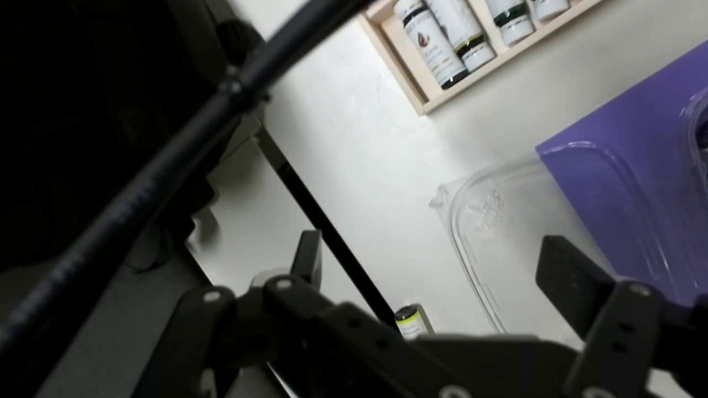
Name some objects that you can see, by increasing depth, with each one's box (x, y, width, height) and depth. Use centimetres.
1. white bottle: [426, 0, 69, 72], 30.8 cm
2. purple sheet: [537, 41, 171, 263], 31.2 cm
3. clear plastic container: [430, 88, 278, 258], 31.4 cm
4. white bottle: [394, 0, 74, 90], 31.6 cm
5. wooden box: [358, 0, 244, 115], 34.2 cm
6. clear plastic container lid: [430, 142, 242, 205], 35.0 cm
7. small bottle with yellow label: [394, 304, 39, 36], 37.2 cm

